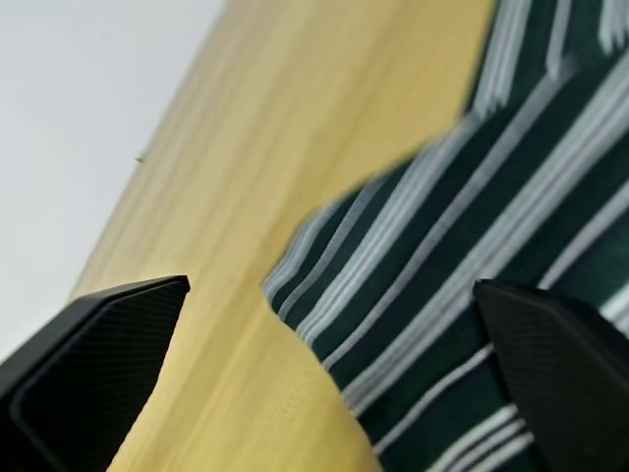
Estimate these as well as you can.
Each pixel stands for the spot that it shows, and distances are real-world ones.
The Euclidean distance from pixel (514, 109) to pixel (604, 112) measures 31 mm.
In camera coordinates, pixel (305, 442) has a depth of 132 mm.
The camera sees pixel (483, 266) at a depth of 107 mm.
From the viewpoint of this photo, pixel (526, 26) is 131 mm away.
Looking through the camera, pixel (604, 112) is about 97 mm away.
